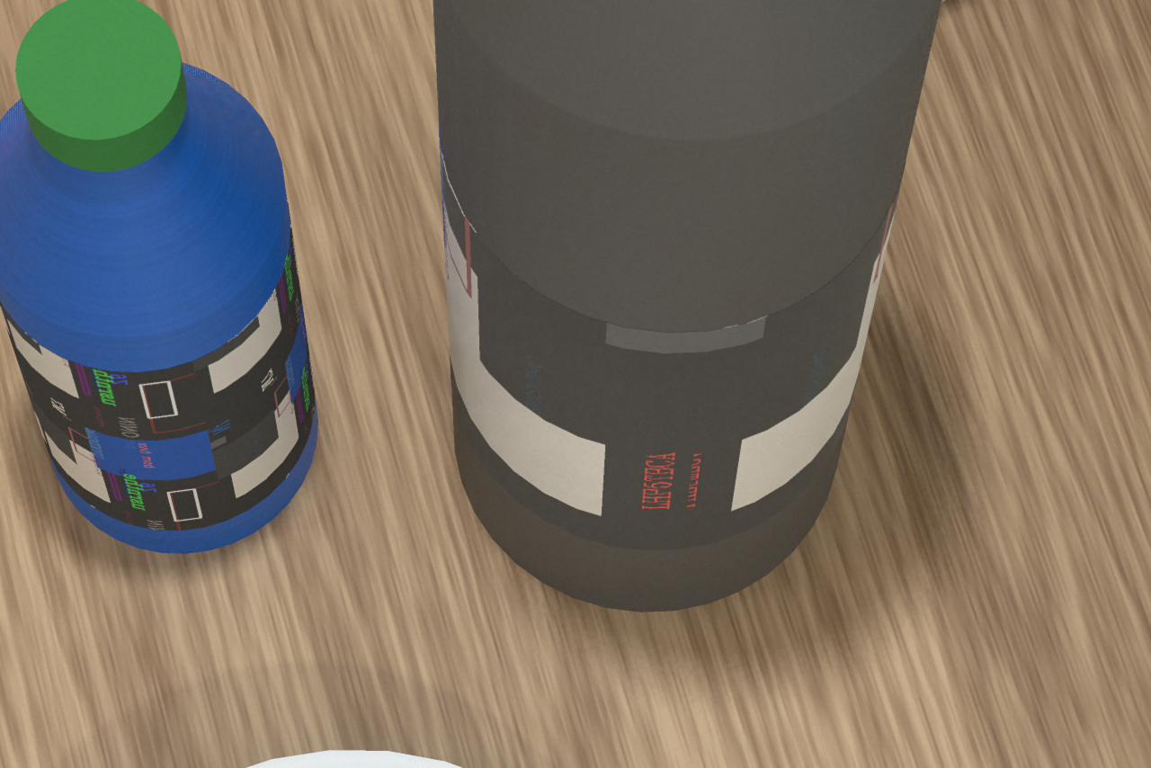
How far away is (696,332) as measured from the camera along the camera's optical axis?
640 millimetres

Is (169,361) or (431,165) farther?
(431,165)

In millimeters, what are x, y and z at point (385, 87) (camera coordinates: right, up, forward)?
(-45, 70, 832)

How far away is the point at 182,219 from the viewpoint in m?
0.662

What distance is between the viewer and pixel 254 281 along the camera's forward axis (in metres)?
0.682

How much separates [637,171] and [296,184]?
0.253 m

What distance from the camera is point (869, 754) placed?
770mm

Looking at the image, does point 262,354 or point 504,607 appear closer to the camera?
point 262,354

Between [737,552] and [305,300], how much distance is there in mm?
124

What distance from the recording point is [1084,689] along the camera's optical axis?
777 millimetres

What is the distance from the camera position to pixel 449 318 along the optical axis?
72.3 cm

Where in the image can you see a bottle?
(152, 283)

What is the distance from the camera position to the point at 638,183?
23.03 inches

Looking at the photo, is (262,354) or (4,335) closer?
(262,354)

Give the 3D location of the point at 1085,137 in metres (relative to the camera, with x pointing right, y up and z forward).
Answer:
(0.121, 0.058, 0.830)

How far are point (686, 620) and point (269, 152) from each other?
0.161 m

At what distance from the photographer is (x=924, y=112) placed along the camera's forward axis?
0.832m

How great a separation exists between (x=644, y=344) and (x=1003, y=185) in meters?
0.203
